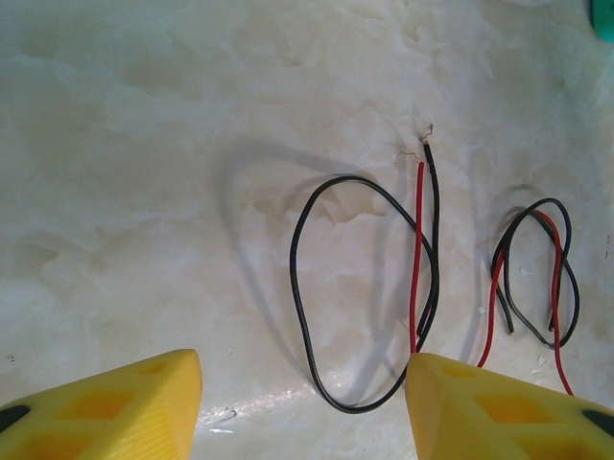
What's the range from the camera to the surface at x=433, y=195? 23.6 cm
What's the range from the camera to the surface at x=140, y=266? 16.2 cm
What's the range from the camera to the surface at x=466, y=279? 25.0 cm
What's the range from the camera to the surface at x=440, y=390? 7.3 cm
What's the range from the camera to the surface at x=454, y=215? 24.4 cm
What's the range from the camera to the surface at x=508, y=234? 26.0 cm
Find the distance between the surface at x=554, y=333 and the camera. 28.5 cm
